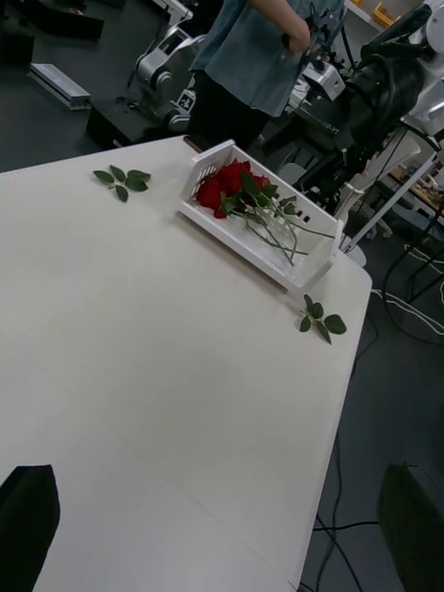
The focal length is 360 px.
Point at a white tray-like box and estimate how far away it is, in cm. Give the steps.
Location: (321, 253)
Edges: (192, 165), (329, 267)
Size in pixels = sqrt((329 - 192)^2 + (267 - 165)^2) = 171 px
Real size: about 36.0 cm
Distance from the camera = focal length * real size / size in pixels = 360 * 36.0 / 171 = 75.8 cm
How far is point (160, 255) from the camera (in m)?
0.692
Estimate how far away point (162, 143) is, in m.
1.015
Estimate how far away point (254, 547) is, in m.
0.424
